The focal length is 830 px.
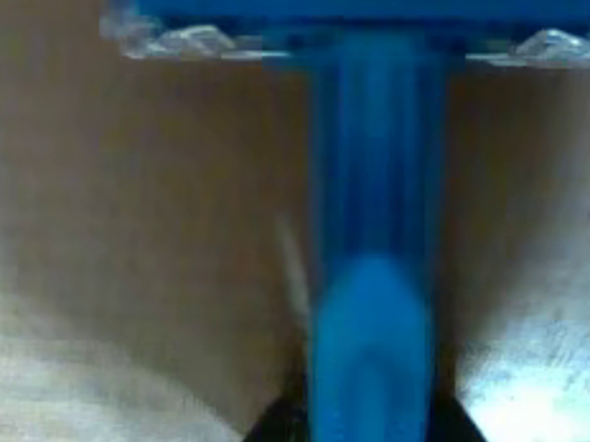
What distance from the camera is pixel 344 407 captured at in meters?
0.074

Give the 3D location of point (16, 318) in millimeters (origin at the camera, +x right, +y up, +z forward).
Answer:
(-29, -10, 91)

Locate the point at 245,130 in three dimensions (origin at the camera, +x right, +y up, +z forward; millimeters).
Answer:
(-5, 9, 78)

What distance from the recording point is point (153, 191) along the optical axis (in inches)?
3.24

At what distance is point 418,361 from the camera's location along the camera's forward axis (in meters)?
0.073

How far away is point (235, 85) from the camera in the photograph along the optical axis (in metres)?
0.076

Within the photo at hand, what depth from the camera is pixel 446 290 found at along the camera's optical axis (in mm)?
86

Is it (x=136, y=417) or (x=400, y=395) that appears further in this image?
(x=136, y=417)

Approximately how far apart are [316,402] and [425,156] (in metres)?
0.024

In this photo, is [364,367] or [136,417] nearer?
[364,367]

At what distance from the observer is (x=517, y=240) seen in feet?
0.270

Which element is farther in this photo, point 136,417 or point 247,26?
point 136,417

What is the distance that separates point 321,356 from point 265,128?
0.071 ft

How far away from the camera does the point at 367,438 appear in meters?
0.075

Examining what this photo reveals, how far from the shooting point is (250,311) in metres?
0.089

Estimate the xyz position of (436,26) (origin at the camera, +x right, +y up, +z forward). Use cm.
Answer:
(1.1, 1.5, 6.1)

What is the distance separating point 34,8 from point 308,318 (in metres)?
0.041

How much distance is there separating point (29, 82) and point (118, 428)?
0.042m

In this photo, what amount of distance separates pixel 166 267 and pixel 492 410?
0.039 metres

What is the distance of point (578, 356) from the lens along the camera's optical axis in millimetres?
89
